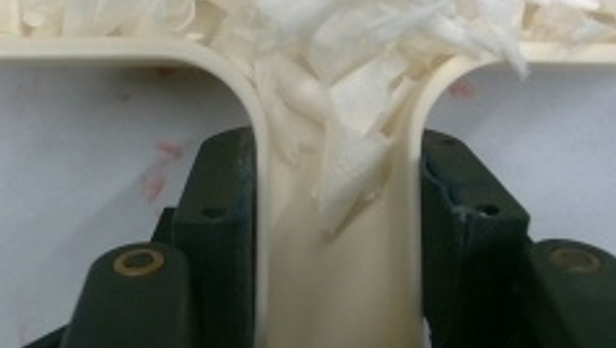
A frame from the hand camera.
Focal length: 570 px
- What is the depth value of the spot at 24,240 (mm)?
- ~108mm
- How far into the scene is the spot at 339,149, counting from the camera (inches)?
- ~3in
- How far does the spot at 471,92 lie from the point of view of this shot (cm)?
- ~11cm
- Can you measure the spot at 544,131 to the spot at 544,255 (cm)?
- ~5cm
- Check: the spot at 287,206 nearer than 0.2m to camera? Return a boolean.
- True
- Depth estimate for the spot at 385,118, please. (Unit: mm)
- ~89mm
